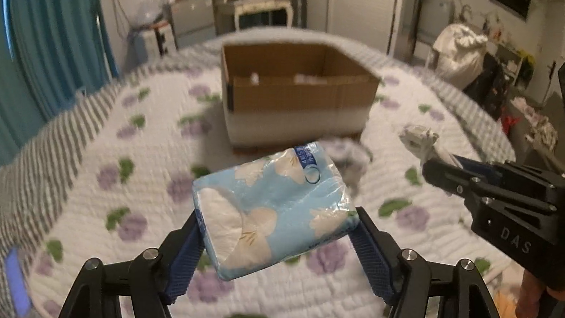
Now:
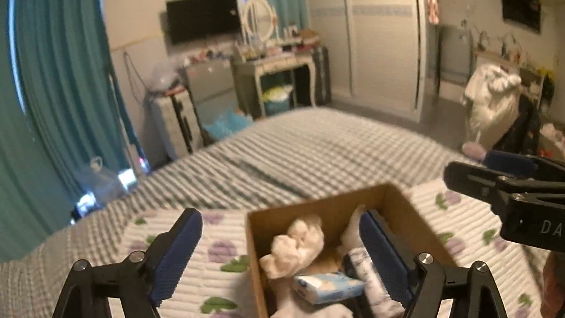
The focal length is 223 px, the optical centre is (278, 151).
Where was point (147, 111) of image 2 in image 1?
[130, 46]
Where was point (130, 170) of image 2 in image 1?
hidden
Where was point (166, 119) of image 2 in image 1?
[149, 49]
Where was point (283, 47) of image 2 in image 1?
out of view
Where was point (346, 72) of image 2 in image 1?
[322, 20]
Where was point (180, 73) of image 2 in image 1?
[165, 9]
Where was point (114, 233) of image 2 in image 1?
[111, 96]
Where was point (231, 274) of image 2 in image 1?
[205, 101]
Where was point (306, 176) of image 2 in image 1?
hidden
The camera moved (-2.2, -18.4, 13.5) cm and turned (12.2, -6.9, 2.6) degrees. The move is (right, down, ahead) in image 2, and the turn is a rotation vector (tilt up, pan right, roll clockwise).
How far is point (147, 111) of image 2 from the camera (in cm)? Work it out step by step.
Same point in image 1: (130, 46)
Lens distortion: too large to triangulate
Depth ≈ 170.6 cm
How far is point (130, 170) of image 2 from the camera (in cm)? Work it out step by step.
Same point in image 1: hidden, so can't triangulate
Depth ≈ 166.0 cm
